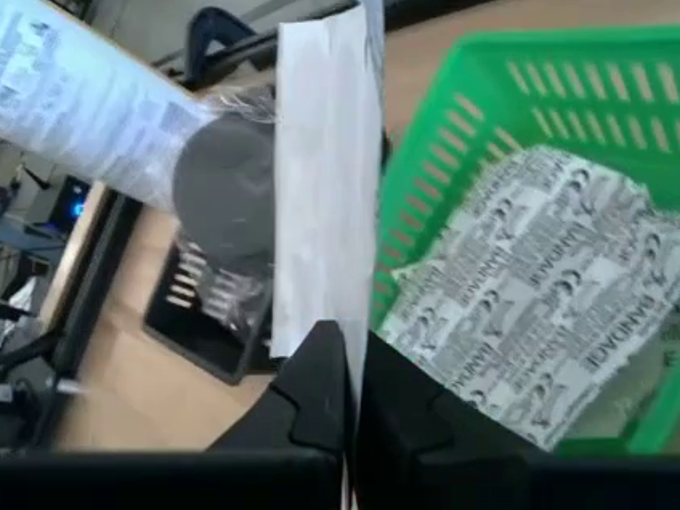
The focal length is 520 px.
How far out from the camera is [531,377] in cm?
15.9

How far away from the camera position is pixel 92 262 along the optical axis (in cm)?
50.4

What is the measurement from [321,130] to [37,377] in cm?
48.3

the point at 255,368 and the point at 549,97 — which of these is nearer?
the point at 549,97

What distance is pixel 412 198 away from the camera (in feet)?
0.68

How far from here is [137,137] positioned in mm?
389

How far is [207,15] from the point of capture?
0.48 metres

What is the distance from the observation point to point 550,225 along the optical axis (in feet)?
0.56

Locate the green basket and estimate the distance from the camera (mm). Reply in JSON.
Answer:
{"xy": [618, 68], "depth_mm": 166}

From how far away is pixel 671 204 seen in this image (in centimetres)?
18.2

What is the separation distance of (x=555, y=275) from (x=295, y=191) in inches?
3.79

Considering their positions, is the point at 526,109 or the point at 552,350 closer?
the point at 552,350

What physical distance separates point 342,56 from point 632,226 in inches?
3.98

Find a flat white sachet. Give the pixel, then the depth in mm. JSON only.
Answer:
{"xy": [327, 182], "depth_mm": 109}

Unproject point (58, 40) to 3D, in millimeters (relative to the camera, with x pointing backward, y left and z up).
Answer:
(-342, 194, 148)

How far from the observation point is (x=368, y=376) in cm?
8.2

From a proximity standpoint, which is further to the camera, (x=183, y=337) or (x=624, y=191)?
(x=183, y=337)

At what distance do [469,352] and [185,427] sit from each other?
0.22 meters

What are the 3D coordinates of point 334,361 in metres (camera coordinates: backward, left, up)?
(-0.085, 0.001, -0.017)
